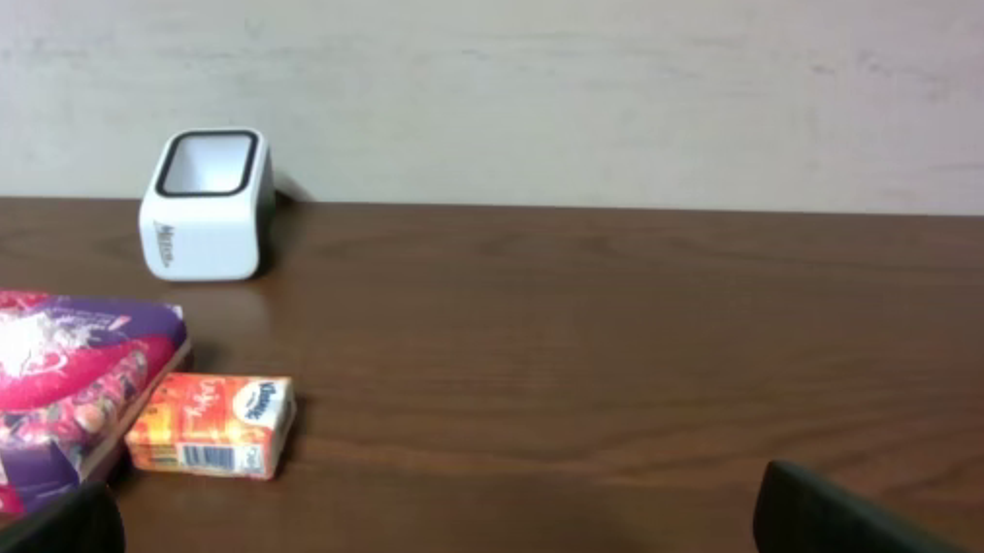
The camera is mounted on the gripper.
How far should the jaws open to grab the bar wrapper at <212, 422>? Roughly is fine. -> ~5 centimeters
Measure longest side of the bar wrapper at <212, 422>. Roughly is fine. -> ~7 centimeters
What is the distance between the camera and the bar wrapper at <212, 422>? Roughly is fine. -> ~31 centimeters
